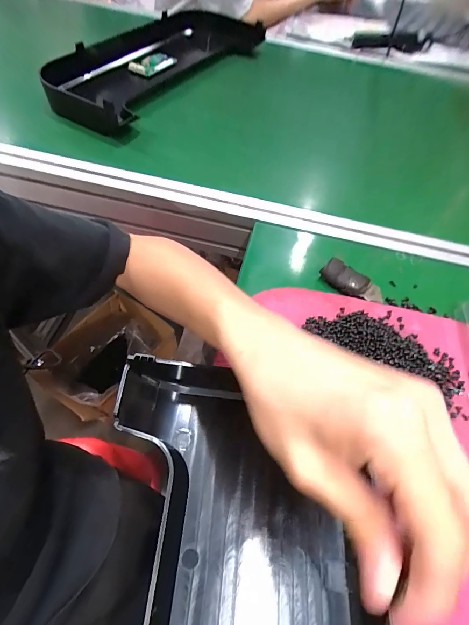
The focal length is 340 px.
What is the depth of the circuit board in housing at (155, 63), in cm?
68.7
